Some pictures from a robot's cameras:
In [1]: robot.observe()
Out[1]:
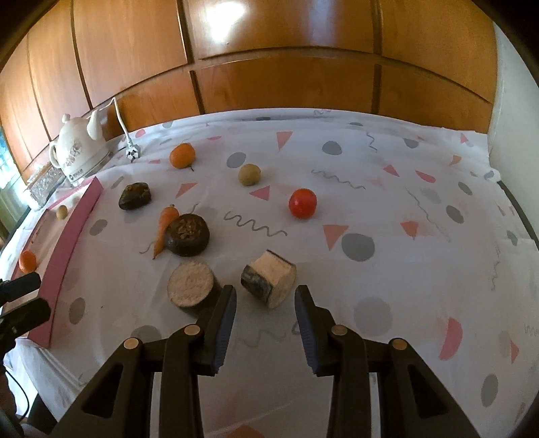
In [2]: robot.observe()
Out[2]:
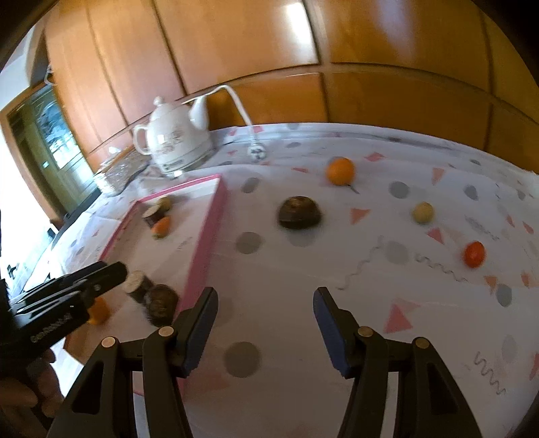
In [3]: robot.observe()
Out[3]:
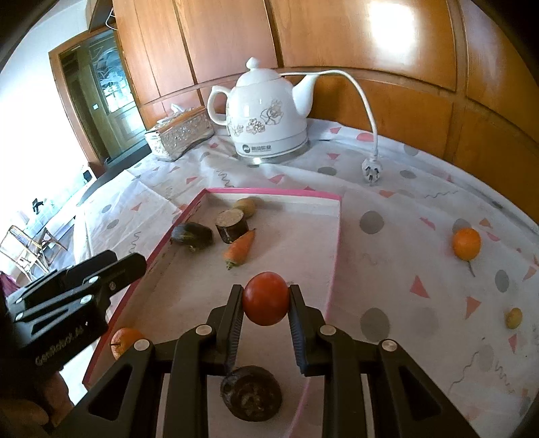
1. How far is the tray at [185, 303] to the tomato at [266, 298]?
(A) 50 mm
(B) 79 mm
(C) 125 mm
C
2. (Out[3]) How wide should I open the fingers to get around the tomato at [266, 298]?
24 mm
